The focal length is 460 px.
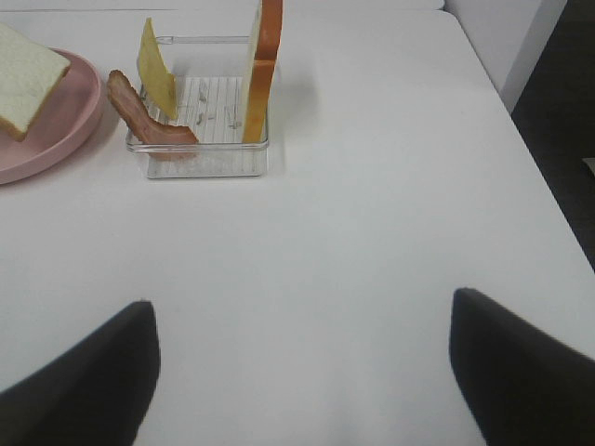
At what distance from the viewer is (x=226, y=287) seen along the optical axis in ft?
1.287

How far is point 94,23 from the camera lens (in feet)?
2.124

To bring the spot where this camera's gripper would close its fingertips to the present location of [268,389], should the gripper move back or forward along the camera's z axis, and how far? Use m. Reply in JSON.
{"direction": "forward", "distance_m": 0.219}

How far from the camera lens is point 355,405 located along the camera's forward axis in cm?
33.4

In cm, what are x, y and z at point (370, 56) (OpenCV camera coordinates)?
(9.6, -19.9, 61.6)

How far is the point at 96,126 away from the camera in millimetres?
498

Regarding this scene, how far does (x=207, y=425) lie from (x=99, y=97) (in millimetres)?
355

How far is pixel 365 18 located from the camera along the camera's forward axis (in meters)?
0.677

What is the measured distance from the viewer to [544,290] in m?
0.398

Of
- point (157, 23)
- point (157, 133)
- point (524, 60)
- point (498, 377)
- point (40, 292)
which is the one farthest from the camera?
point (157, 23)

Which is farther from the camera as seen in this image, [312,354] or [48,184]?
[48,184]

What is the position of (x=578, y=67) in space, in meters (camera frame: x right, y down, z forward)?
(1.174, -0.581, 1.959)

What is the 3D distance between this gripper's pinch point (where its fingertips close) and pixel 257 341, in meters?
0.255

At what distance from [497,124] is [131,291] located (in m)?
0.430

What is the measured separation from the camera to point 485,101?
562 mm

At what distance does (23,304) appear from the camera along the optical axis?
1.244 feet

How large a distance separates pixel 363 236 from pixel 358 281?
4.9 cm

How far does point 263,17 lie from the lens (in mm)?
410

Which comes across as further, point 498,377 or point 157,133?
point 157,133

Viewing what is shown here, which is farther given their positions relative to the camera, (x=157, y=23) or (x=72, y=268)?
(x=157, y=23)

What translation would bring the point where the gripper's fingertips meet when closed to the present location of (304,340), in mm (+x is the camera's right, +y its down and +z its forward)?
(5, 74, 243)

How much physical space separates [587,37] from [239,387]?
7.834 ft

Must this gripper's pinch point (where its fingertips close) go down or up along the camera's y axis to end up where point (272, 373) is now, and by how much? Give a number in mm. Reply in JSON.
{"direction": "down", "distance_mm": 93}

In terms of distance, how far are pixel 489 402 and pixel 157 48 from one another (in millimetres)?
516

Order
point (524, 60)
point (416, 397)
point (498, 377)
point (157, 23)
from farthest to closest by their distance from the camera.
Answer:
point (157, 23), point (524, 60), point (416, 397), point (498, 377)

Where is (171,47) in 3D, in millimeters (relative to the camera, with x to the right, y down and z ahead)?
(-149, -188, 554)

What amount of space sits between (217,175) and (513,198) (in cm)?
29.7
